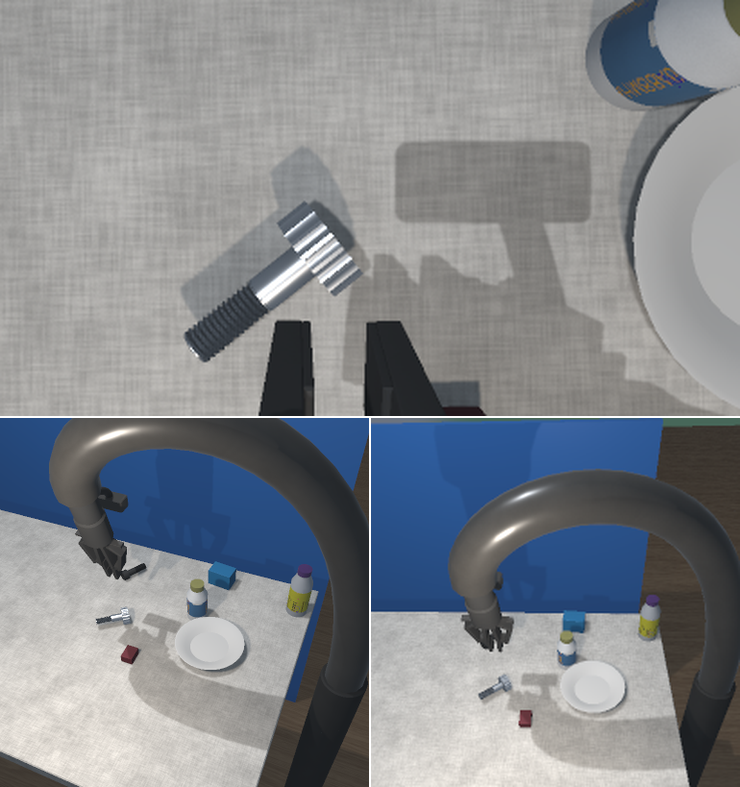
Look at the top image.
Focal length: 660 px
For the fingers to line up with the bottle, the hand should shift 12 centimetres right.
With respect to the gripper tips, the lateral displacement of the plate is 18 centimetres right.
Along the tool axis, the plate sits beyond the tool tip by 15 centimetres.
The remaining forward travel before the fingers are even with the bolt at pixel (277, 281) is 12 centimetres.
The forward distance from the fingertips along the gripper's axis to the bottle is 10 centimetres.
